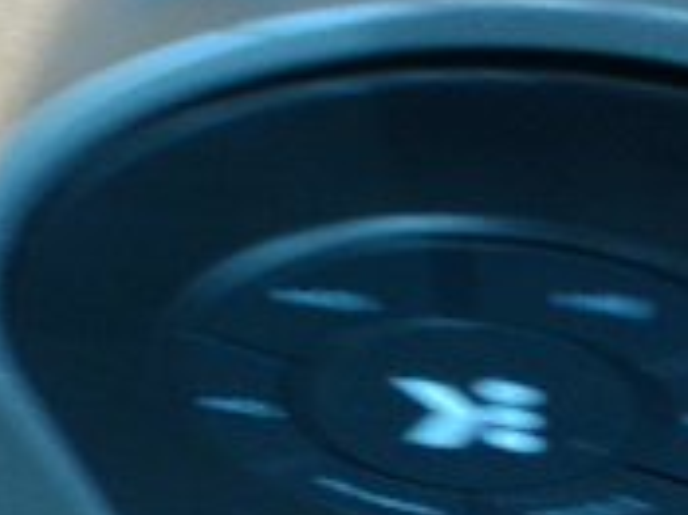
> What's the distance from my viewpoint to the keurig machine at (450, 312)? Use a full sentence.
The distance from the camera to the keurig machine at (450, 312) is 4.7in.
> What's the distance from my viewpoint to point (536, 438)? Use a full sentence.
The distance from the camera to point (536, 438) is 5.4in.
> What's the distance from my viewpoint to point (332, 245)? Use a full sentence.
The distance from the camera to point (332, 245) is 4.5in.
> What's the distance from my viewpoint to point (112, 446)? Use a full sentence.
The distance from the camera to point (112, 446) is 6.2in.
